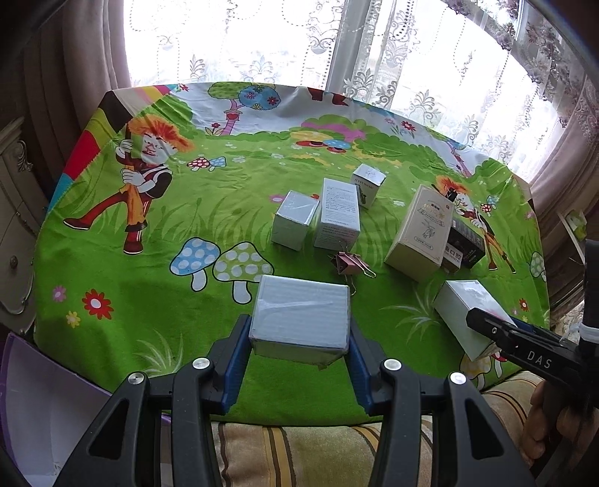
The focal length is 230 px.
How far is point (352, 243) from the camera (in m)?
0.234
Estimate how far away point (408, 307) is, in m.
0.221
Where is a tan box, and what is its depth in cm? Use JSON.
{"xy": [416, 251], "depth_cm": 20.1}
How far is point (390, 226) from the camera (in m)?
0.288
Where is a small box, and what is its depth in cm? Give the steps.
Pixel: (300, 320)
Edges: (252, 314), (349, 327)
Apparent span = sqrt((349 - 252)^2 + (327 - 314)^2) = 98 px
Real span: about 4.4 cm
Depth = focal length * real span / apparent span = 230 * 4.4 / 98 = 10.3 cm
